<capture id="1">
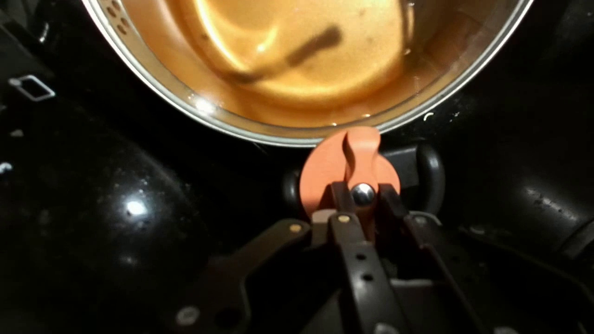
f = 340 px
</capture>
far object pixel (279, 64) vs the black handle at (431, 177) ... pixel (279, 64)
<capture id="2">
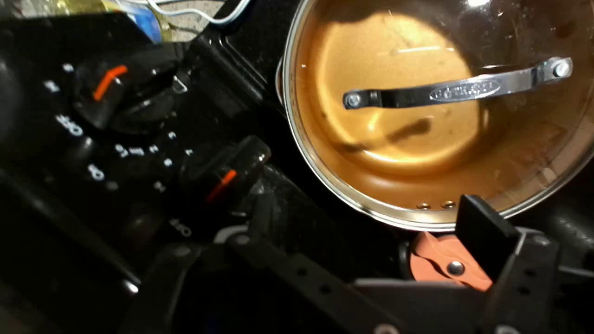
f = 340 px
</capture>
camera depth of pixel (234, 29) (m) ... 0.382
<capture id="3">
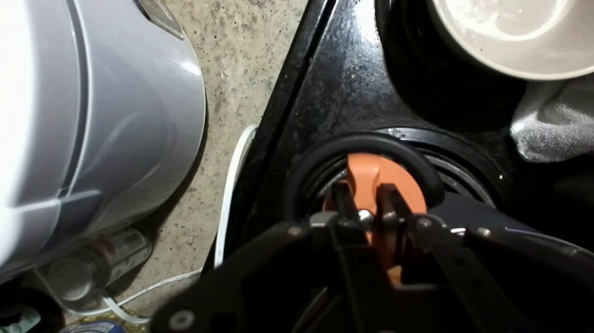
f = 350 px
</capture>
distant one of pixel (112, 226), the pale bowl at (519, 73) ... pixel (112, 226)
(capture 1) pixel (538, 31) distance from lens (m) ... 0.284
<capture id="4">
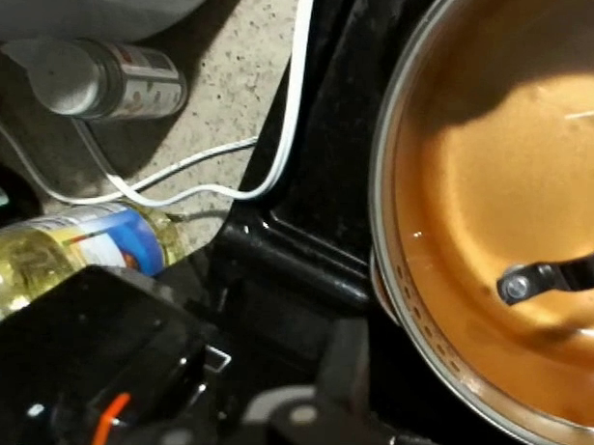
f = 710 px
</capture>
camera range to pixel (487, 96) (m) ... 0.379
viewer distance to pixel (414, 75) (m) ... 0.268
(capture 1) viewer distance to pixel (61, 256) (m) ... 0.118
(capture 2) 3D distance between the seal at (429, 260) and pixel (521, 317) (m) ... 0.202
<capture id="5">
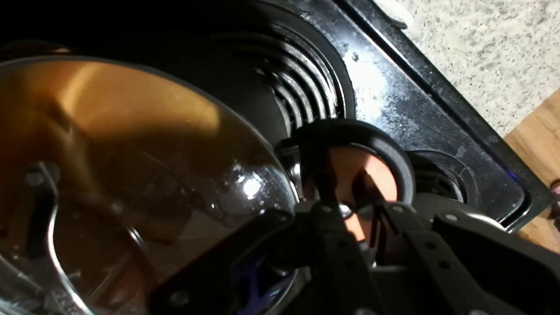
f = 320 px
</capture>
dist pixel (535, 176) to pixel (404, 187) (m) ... 0.345
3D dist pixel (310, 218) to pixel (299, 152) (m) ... 0.053
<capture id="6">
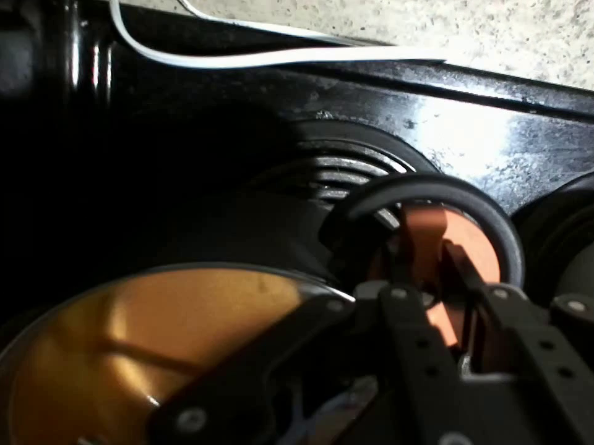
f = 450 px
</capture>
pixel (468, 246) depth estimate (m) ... 0.167
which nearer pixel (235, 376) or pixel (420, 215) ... pixel (235, 376)
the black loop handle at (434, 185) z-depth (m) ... 0.167
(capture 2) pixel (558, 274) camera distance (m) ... 0.092
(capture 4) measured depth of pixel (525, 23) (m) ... 0.353
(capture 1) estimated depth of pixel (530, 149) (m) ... 0.310
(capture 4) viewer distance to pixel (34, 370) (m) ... 0.263
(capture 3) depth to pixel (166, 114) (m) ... 0.276
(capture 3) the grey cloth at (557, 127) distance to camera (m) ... 0.279
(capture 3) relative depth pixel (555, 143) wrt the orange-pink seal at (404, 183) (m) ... 0.106
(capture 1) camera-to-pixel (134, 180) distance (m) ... 0.156
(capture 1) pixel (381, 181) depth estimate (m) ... 0.166
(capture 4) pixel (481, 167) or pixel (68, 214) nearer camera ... pixel (481, 167)
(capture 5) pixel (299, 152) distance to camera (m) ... 0.172
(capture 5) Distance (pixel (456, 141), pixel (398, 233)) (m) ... 0.315
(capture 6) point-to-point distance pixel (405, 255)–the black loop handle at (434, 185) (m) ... 0.030
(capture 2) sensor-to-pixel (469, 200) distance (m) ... 0.147
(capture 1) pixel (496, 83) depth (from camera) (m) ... 0.297
